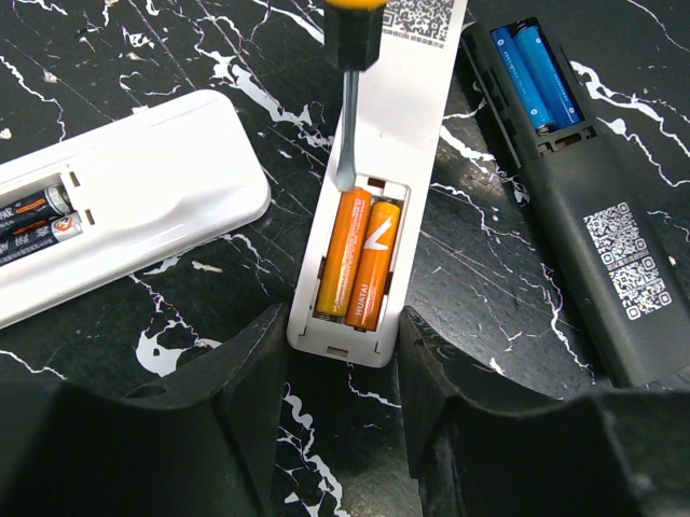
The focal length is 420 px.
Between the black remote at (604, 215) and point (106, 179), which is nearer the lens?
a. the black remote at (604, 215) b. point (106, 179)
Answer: b
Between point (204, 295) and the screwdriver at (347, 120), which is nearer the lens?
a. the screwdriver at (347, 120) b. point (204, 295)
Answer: a
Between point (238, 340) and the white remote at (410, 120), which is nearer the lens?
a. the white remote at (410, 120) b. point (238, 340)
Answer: b
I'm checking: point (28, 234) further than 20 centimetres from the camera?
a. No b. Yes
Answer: a
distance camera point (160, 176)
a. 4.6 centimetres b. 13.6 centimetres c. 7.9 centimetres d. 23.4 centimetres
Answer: b
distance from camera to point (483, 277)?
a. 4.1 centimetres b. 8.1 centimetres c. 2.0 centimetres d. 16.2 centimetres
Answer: d
